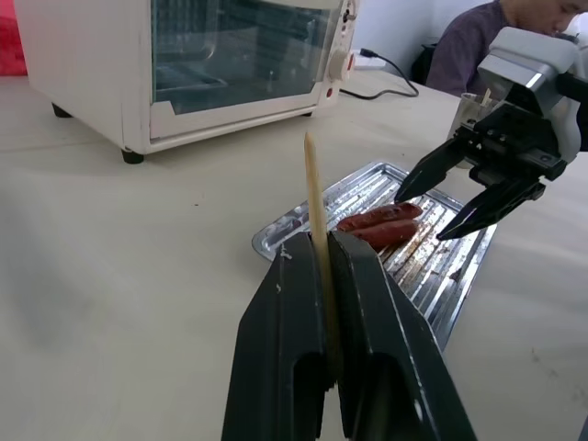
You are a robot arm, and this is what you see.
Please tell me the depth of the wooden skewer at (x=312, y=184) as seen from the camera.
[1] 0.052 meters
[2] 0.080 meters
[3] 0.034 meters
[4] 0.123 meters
4
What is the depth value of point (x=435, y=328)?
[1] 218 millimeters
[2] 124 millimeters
1
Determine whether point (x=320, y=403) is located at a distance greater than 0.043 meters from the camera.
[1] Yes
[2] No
1
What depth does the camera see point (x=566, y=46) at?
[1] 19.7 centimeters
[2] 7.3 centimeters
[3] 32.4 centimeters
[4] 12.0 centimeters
1
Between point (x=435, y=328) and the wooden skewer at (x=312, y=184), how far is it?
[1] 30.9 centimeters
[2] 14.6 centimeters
2
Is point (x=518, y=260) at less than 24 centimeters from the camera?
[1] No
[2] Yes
1
